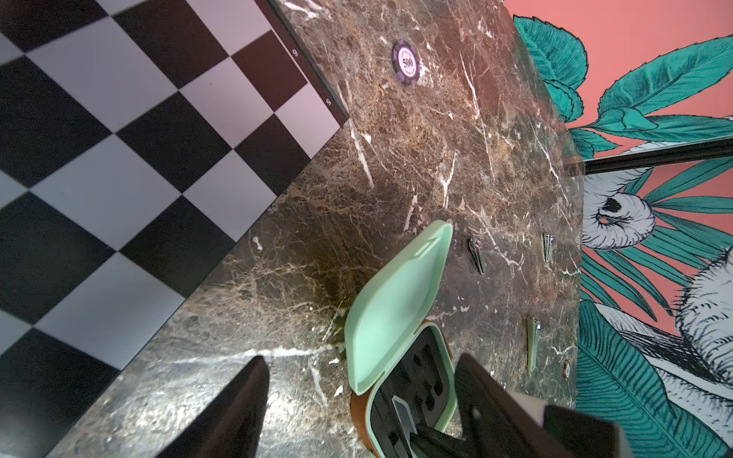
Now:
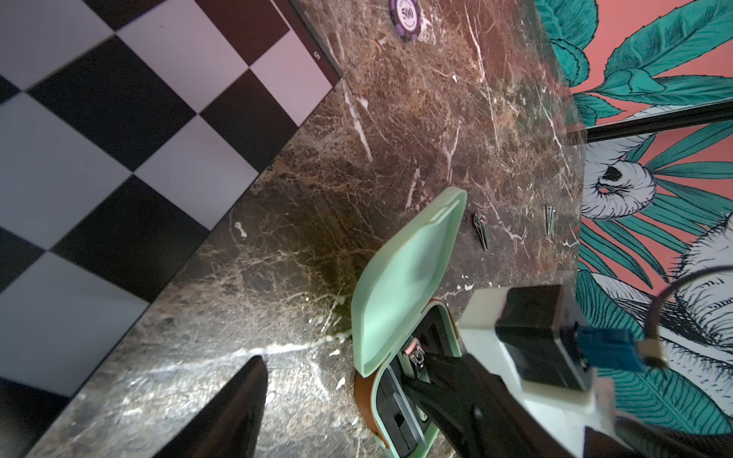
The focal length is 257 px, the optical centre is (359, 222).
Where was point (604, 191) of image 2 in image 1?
[604, 222]
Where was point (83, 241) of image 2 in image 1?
[142, 245]
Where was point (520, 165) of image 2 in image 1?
[516, 195]
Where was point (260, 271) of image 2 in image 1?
[272, 280]
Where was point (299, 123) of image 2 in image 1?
[312, 156]
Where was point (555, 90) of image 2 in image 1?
[550, 126]
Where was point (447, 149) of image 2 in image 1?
[443, 178]
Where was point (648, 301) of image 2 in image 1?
[653, 334]
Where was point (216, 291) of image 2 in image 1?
[234, 295]
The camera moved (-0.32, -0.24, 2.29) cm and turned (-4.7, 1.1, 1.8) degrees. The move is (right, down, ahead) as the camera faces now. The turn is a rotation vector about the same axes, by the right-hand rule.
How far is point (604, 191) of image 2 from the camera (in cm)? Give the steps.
Same point in image 1: (604, 222)
Lens distortion: small
Without the rotation = (604, 222) rotated by (4.7, -1.1, -1.8) degrees = (595, 194)
Shift in x = 595 − 604 = -9 px, too small to triangulate
Estimated depth ≈ 71.1 cm
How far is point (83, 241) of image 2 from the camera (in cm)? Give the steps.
Same point in image 1: (142, 245)
Lens distortion: small
Without the rotation = (142, 245) rotated by (4.7, -1.1, -1.8) degrees = (135, 231)
Shift in x = 135 − 83 = 52 px
Pixels from centre = 135 − 359 = -224 px
Depth = (focal length × move right − pixels from centre × move ahead) ÷ shift = (257 × (-0.32) − (-224) × 2.29) ÷ 52 = (-82.24 − (-512.96)) ÷ 52 = 430.72 ÷ 52 = 8.3 cm
